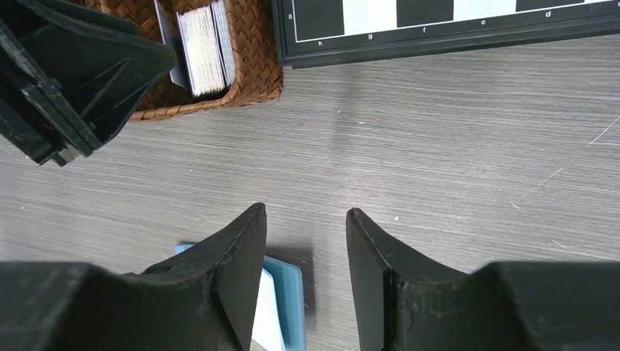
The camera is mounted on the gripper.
Question: Tell me how far into the scene the point at <383, 27> sits, measured from the camera.
Answer: approximately 215 mm

Question: What distance is the point at <479, 181> from the camera at?
Answer: approximately 262 mm

Question: Find the distance between the point at <248, 198> and the camera.
Answer: approximately 318 mm

Question: The point at <392, 257> and the point at <453, 173>: which is further from the camera?
Answer: the point at <453, 173>

